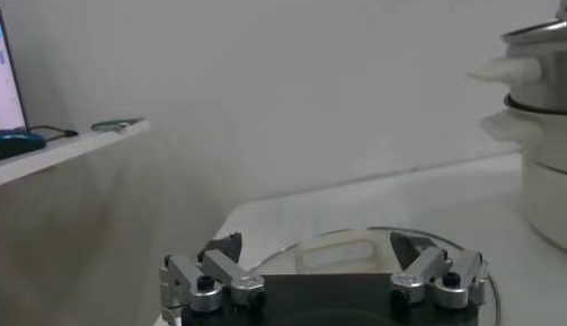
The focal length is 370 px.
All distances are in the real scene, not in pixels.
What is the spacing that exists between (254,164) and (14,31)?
21.99 inches

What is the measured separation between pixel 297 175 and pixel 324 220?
175 mm

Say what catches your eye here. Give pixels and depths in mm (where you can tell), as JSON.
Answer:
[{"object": "side table", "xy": [36, 155], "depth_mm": 444}, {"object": "white desk", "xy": [475, 206], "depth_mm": 504}, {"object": "cover", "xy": [345, 247]}]

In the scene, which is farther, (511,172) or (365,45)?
(365,45)

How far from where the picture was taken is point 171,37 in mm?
708

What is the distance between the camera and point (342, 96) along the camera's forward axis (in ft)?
2.246

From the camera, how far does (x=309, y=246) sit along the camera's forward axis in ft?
1.275

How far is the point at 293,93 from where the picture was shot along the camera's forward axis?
69.8 centimetres

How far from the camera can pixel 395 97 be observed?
2.195ft

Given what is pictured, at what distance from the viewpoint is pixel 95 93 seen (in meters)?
0.766

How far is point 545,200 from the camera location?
1.196 feet

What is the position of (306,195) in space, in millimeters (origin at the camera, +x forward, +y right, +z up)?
(710, 44, -62)

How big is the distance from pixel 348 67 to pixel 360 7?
0.341 ft

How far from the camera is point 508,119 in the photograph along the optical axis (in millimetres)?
369

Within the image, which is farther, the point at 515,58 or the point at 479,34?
the point at 479,34

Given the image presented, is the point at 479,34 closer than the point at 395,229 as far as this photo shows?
No

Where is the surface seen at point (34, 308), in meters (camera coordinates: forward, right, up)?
(0.945, -0.617, -0.360)

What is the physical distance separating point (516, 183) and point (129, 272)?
31.85 inches
